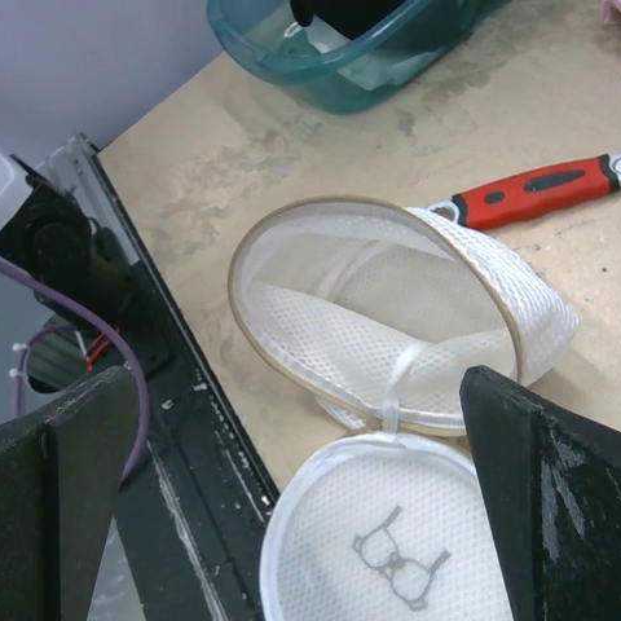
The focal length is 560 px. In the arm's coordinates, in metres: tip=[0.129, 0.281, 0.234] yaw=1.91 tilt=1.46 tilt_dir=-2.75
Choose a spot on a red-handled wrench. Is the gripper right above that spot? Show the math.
Red-handled wrench: at (599, 168)
Spot straight below the gripper: (459, 533)
Offset right in the picture ~ 0.132 m
Offset up in the picture ~ 0.223 m
Picture right, in the arm's axes = (cos(yaw), sin(yaw)) = (cos(1.91), sin(1.91)) = (-0.333, 0.943)
Picture up, in the arm's axes = (-sin(yaw), cos(yaw)) = (-0.943, -0.333)
Move = offset right * picture right + offset up * picture up = 0.132 * (-0.333, 0.943) + 0.223 * (-0.943, -0.333) = (-0.254, 0.050) m
Target = tip + move = (0.129, 0.281) + (-0.254, 0.050) = (-0.125, 0.331) m
Length of the move = sqrt((-0.254)**2 + 0.050**2) = 0.259 m
Lined up (within 0.02 m)? 0.259 >= 0.02, so no
